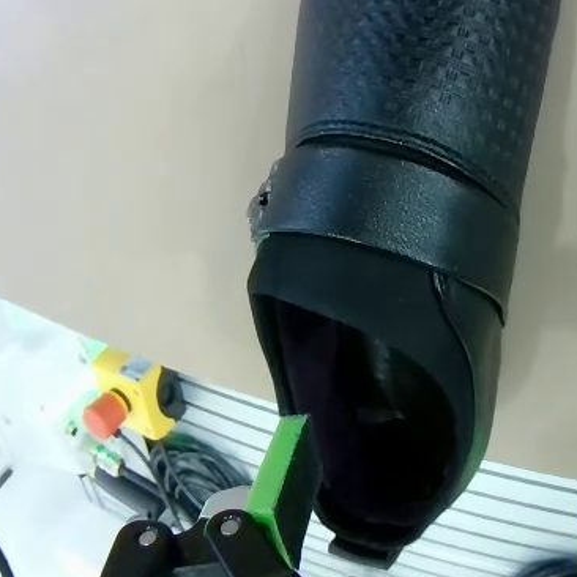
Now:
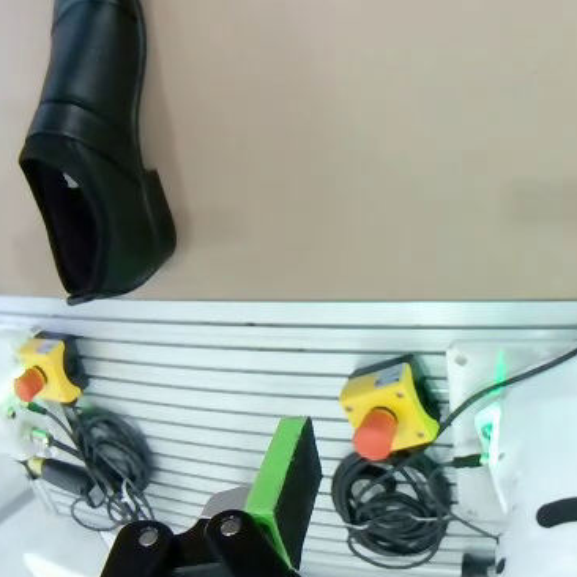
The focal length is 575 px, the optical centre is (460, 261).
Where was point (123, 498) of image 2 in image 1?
hidden
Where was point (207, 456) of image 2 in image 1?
hidden
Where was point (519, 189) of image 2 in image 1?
out of view
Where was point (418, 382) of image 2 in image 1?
out of view
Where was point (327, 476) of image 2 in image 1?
[492, 572]
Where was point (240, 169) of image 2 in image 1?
out of view
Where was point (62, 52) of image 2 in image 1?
[383, 0]
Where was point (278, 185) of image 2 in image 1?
out of view
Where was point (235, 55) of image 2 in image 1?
out of view
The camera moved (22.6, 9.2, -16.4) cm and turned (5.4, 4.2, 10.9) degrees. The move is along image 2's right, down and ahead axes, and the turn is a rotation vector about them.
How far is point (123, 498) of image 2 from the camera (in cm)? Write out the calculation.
Same point in image 1: hidden, so can't triangulate
Depth ≈ 70.0 cm
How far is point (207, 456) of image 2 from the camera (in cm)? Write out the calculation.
Same point in image 1: hidden, so can't triangulate
Depth ≈ 68.4 cm
